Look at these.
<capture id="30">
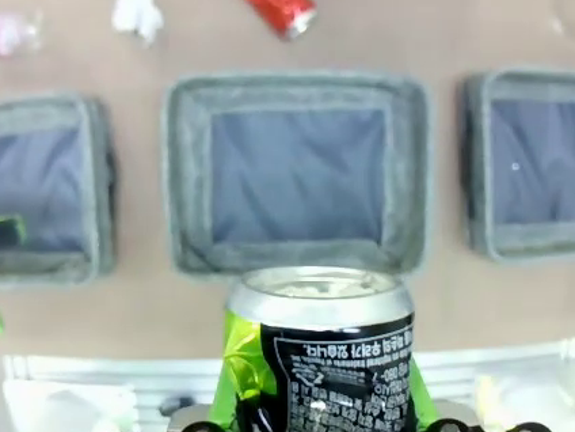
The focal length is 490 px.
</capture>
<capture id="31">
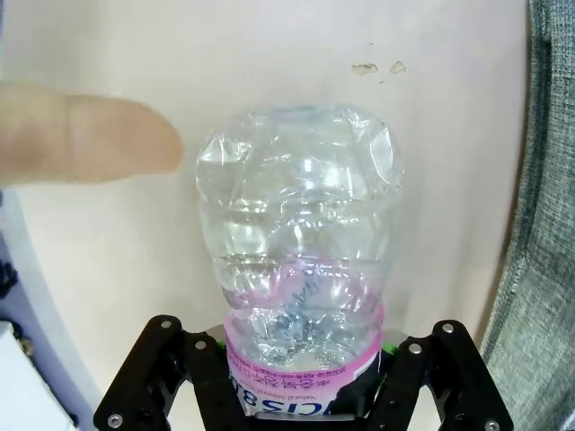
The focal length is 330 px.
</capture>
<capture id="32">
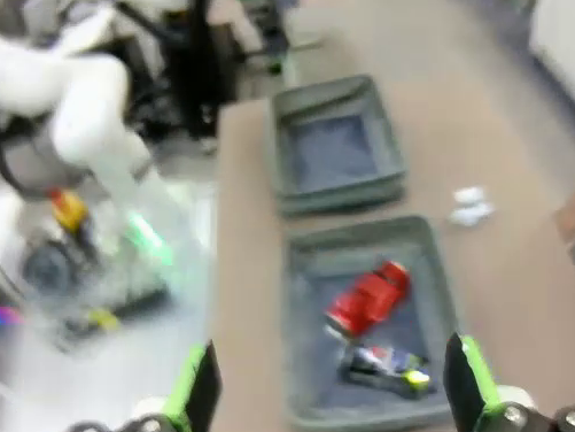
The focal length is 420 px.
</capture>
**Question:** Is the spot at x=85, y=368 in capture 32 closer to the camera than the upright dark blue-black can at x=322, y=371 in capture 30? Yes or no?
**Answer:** no

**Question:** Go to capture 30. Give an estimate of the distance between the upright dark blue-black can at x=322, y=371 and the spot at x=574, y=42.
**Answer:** 66.8 centimeters

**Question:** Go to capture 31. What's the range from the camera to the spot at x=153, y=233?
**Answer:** 13.8 centimeters

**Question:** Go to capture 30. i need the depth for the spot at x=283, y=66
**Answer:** 58.1 centimeters

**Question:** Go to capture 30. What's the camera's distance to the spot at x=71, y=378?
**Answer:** 76.4 centimeters

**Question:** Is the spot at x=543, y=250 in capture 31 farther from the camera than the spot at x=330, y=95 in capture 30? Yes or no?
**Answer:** no

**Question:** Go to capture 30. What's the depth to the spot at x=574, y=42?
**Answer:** 58.2 centimeters

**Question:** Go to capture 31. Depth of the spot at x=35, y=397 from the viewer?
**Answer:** 124.8 centimeters

